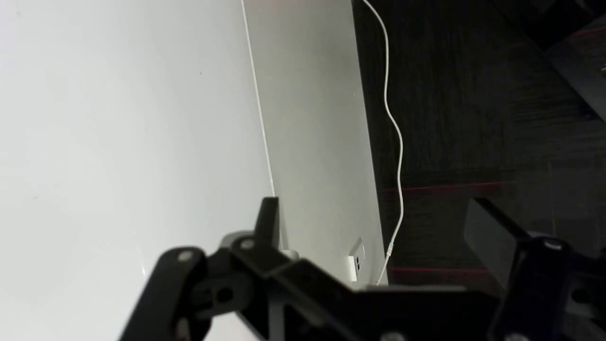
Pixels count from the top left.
Quick one: depth of the point at (157, 76)? (Unit: centimeters) No need to be exact. Format: JSON

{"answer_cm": 35}

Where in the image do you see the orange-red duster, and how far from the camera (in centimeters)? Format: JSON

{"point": null, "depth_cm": null}

